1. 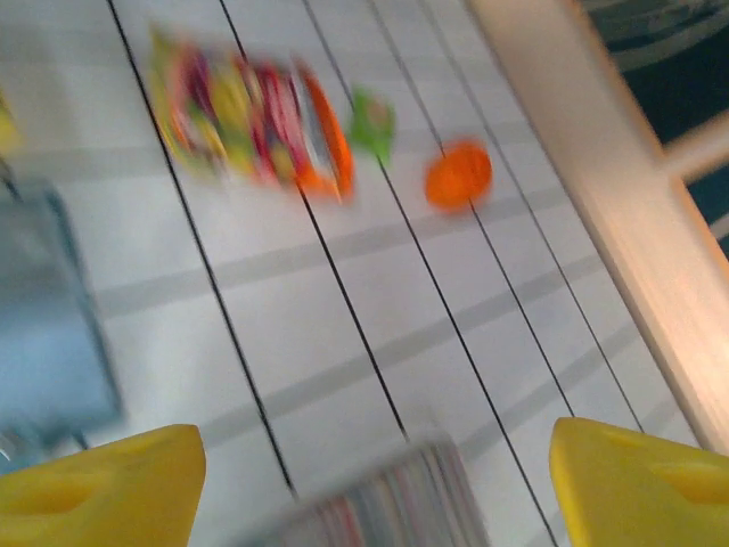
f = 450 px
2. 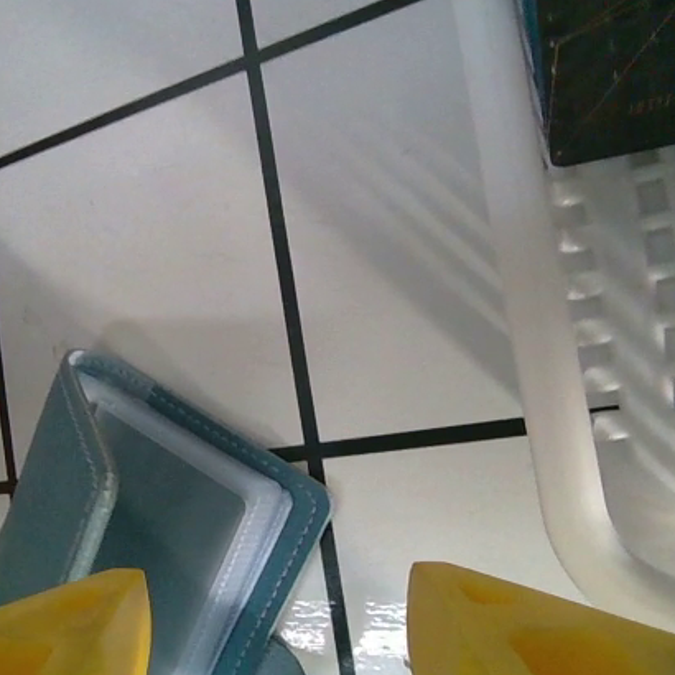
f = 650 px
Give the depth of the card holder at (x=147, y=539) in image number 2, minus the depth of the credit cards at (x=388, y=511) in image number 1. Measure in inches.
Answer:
-3.7 inches.
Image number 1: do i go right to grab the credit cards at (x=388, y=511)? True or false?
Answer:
True.
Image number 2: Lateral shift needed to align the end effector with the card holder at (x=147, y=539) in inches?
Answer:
1.2 inches left.
